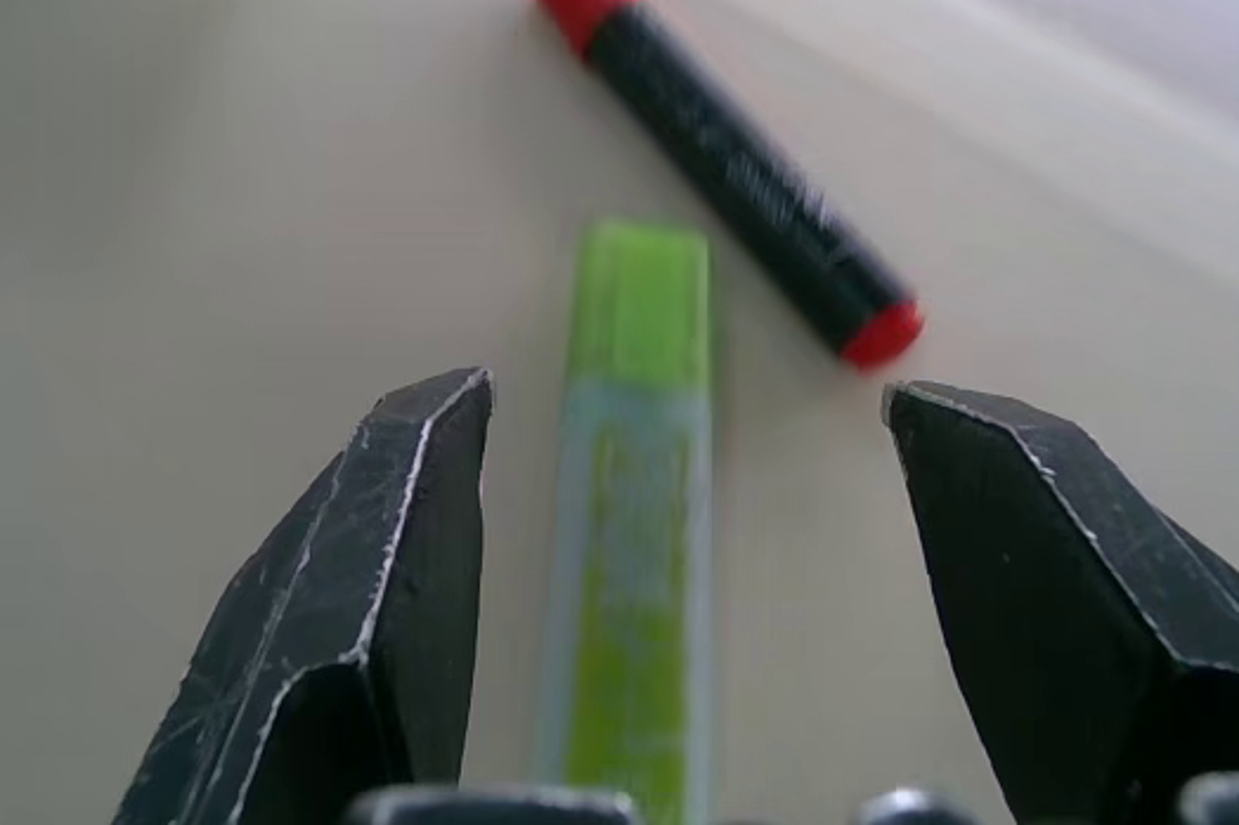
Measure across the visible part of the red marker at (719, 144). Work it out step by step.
Actual size ≈ 1.7 cm
Opposite edges: (683, 177), (748, 119)
Size in pixels = √((748 - 683)² + (177 - 119)²) = 87 px
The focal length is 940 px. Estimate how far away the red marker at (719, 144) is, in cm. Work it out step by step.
Distance from the camera = focal length × actual size / size in pixels = 940 × 1.7 / 87 = 18.4 cm
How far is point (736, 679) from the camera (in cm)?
13.7
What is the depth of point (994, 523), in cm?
7.9
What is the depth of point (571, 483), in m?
0.147
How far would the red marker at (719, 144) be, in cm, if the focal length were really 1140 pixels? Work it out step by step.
Distance from the camera = focal length × actual size / size in pixels = 1140 × 1.7 / 87 = 22.3 cm
